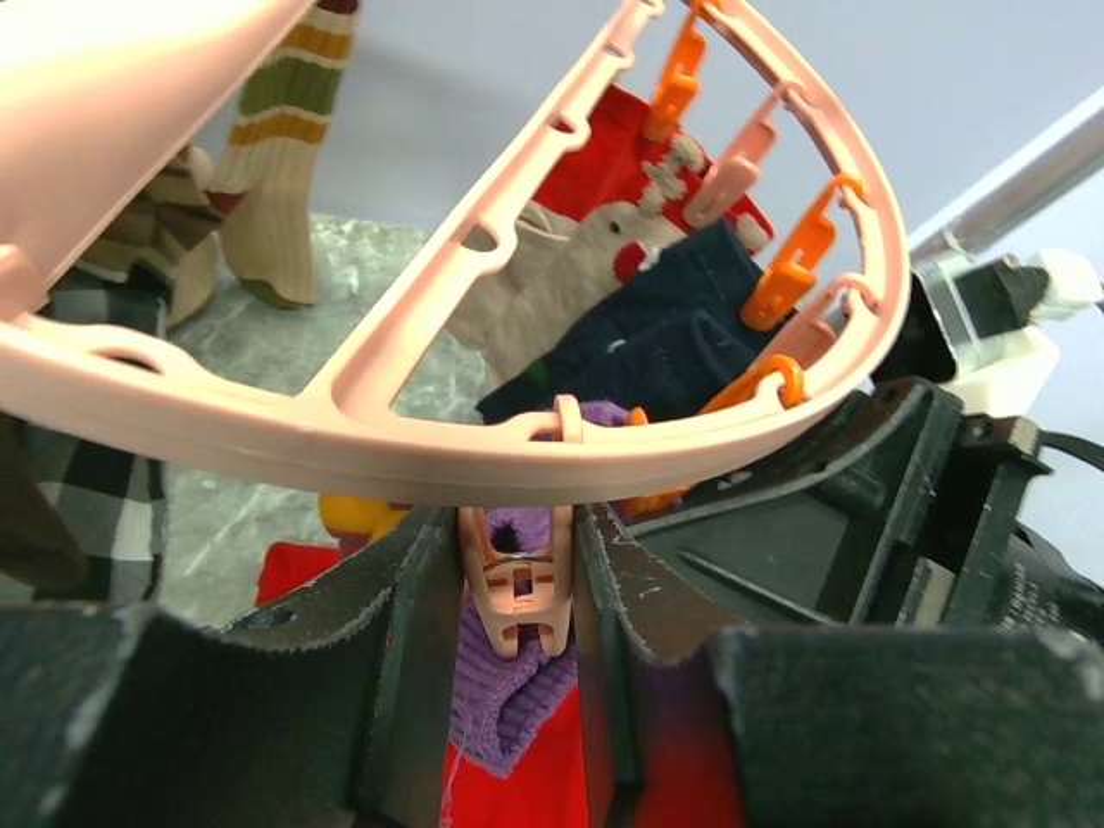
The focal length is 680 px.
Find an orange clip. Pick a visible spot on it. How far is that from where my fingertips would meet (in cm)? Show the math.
Where the fingertips would meet: at (522, 498), depth: about 14.9 cm
Orange clip: at (787, 280), depth: about 25.3 cm
Ahead = object depth - fingertip depth = 25.3 - 14.9 = 10.4 cm
Right of the fingertips: about 9.5 cm
Down from the fingertips: about -7.0 cm
Distance = sqrt(ahead^2 + right^2 + down^2) = sqrt(10.4^2 + 9.5^2 + (-7.0)^2) = 15.7 cm
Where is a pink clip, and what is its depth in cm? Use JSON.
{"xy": [733, 171], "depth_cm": 28.6}
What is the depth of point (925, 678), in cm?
3.3
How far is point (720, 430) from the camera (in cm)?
12.7
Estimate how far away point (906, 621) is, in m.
0.172
